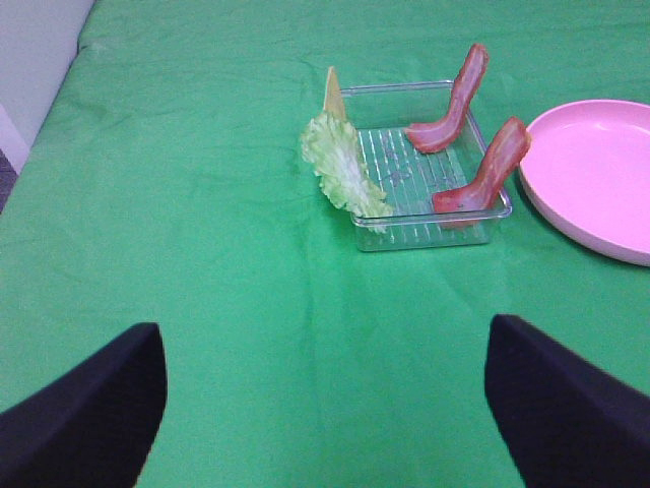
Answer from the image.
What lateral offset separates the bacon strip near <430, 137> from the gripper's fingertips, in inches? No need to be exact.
5 in to the right, approximately.
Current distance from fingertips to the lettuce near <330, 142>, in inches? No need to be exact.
Something like 13 in.
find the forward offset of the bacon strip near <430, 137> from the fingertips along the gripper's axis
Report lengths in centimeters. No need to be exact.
About 43 cm, forward only.
